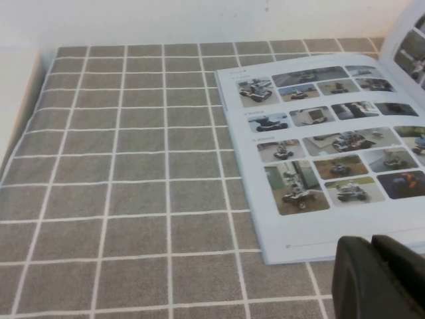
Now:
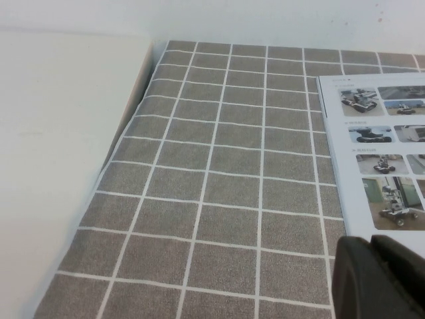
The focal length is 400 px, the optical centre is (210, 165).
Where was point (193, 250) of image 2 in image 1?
[100, 269]
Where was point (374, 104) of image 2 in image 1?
[269, 93]
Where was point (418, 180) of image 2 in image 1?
[314, 161]
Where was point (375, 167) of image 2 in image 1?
[275, 154]
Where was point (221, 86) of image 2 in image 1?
[119, 90]
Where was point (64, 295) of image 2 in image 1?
out of view
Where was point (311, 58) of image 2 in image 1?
[207, 53]
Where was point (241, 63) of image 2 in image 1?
[138, 64]
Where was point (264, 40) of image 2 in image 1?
[159, 39]
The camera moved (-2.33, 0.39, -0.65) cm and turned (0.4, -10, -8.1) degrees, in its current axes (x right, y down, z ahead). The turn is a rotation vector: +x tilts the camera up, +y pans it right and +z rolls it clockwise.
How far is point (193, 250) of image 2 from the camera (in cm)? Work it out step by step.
In image 1: (100, 269)
Lens distortion: small
Corrected for the turn = (100, 269) rotated by (-0.4, 10, 8.1) degrees = (159, 257)
Parallax in x = 159 - 193 = -34 px
Pixels from centre = 159 - 210 = -51 px
Depth = (focal length · move right - pixels from centre · move ahead) / parallax = (400 · (-2.33) - (-51) · (-0.65)) / (-34) = (-932 - 33.15) / (-34) = -965.15 / (-34) = 28.4 cm
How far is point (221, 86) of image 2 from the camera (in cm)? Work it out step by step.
In image 1: (119, 90)
Lens distortion: small
Corrected for the turn = (119, 90) rotated by (-0.4, 10, 8.1) degrees = (201, 88)
Parallax in x = 201 - 221 = -20 px
Pixels from centre = 201 - 210 = -9 px
Depth = (focal length · move right - pixels from centre · move ahead) / parallax = (400 · (-2.33) - (-9) · (-0.65)) / (-20) = (-932 - 5.85) / (-20) = -937.85 / (-20) = 46.9 cm
